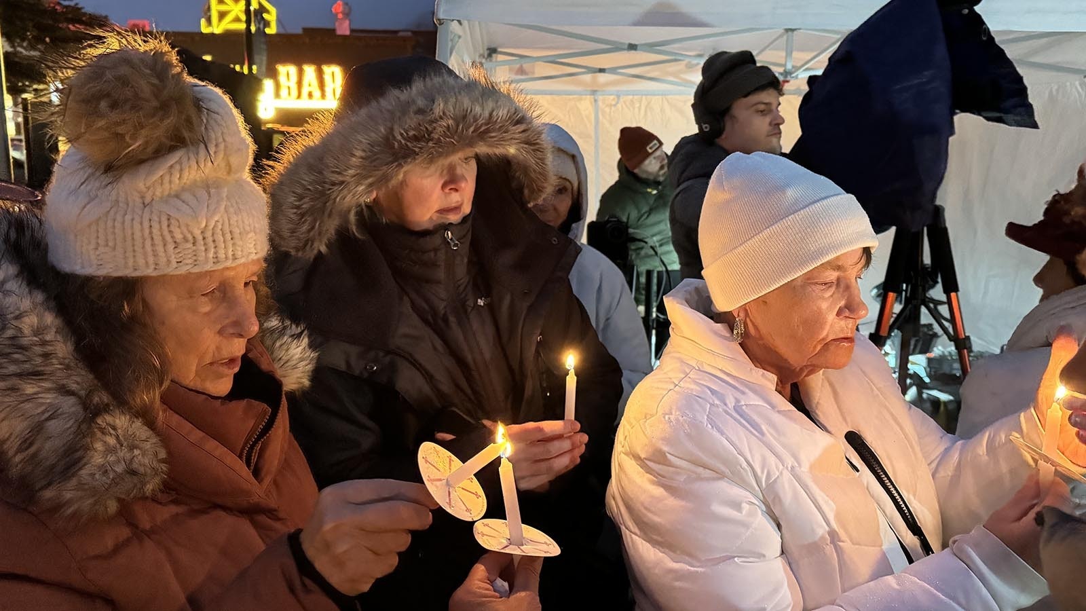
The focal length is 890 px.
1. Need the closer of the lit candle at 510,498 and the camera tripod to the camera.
The lit candle
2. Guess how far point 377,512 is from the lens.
About 0.92 meters
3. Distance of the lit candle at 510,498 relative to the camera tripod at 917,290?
About 1.93 meters
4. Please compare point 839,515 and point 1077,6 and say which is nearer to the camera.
Point 839,515
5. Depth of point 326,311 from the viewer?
About 1.42 meters
